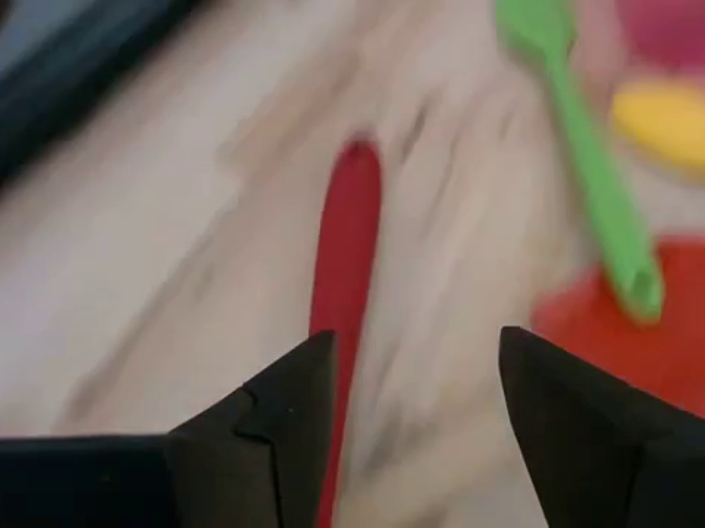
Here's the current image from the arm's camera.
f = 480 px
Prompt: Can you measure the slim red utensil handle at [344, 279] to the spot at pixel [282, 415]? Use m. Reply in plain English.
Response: Around 0.12 m.

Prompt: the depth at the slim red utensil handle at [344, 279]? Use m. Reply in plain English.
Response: About 0.18 m.

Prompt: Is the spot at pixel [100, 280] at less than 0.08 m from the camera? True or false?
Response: false

